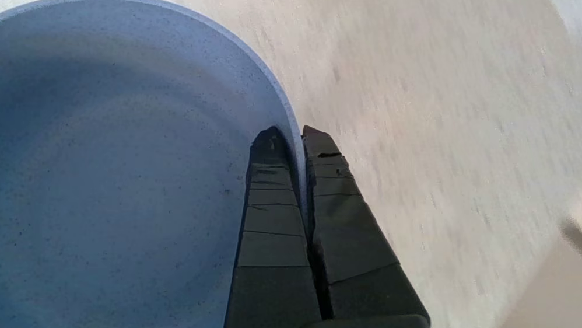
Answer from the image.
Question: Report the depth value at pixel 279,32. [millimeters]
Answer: 180 mm, roughly.

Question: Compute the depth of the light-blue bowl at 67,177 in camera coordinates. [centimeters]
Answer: Roughly 14.6 cm.

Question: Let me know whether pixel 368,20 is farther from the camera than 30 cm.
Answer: No

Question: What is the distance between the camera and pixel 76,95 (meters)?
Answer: Pixel 76,95 sits about 0.145 m away.

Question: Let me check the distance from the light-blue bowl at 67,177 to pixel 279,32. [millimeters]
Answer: It comes to 113 mm.

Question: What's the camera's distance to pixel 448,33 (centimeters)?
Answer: Its depth is about 21.1 cm.

